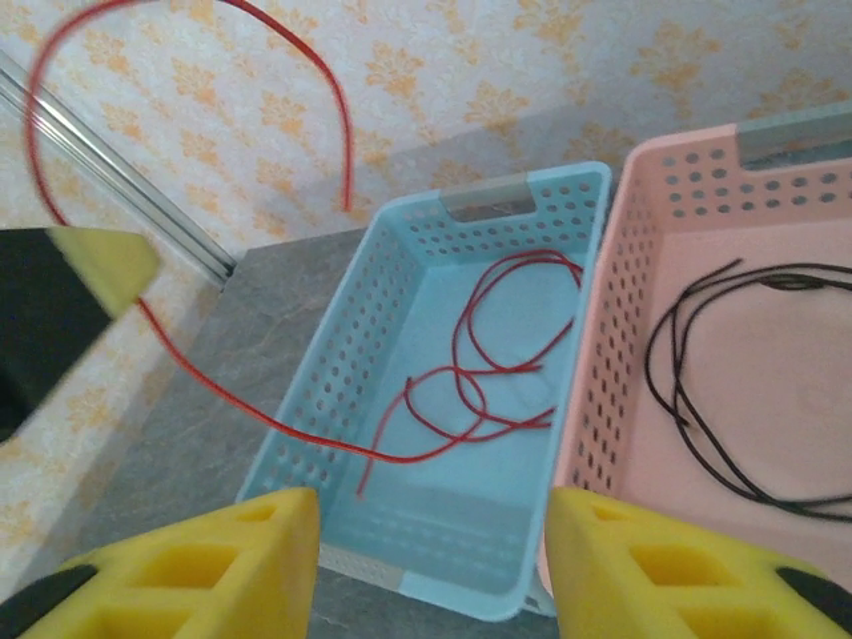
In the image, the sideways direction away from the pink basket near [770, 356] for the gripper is left.
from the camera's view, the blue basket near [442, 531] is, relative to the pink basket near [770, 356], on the left.
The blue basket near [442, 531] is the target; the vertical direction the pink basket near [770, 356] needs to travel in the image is down.
